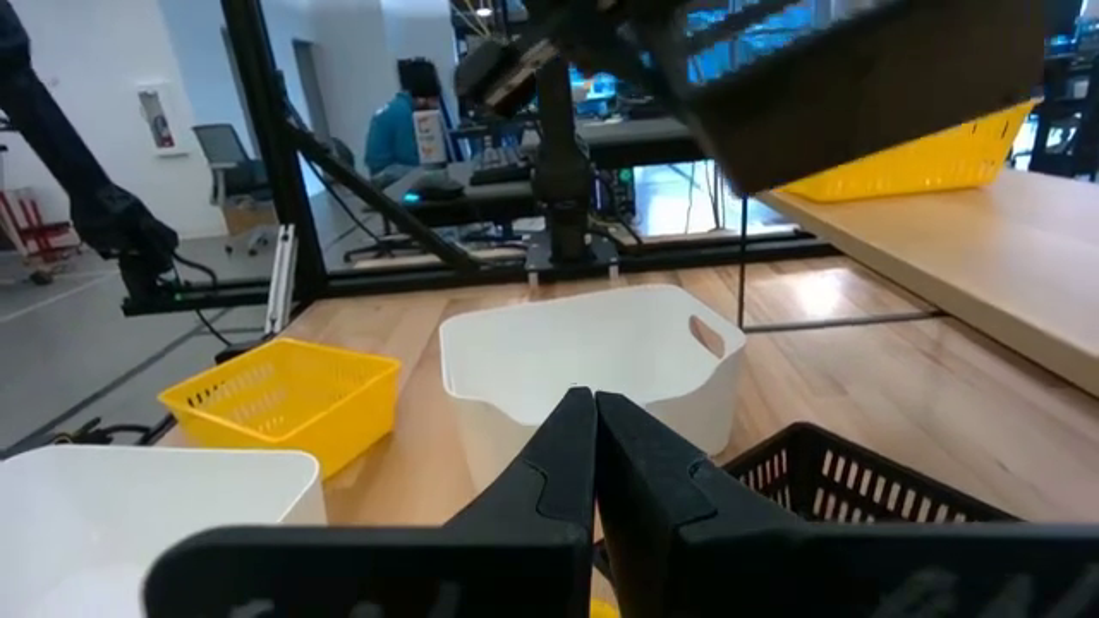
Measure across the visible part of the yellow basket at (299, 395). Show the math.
True span: about 16.5 cm
Edges: (180, 384), (393, 424)
Apparent span = sqrt((393 - 180)^2 + (424 - 384)^2) = 217 px
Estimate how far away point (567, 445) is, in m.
0.08
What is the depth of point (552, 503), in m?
0.06
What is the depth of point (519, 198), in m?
1.06
